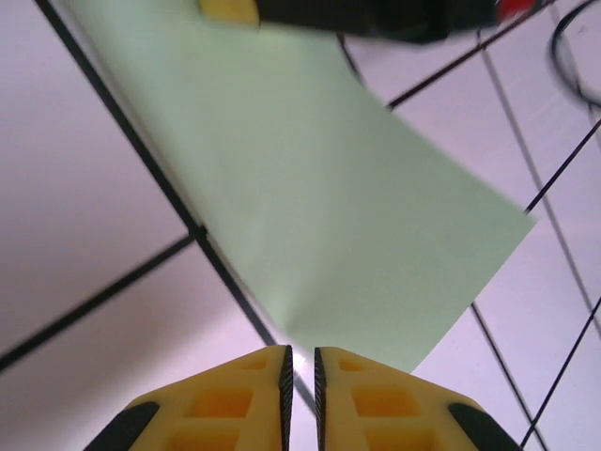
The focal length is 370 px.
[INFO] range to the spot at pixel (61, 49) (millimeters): 109
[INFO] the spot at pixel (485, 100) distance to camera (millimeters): 214
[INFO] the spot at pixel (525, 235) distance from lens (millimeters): 224
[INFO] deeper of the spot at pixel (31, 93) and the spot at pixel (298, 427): spot at pixel (298, 427)
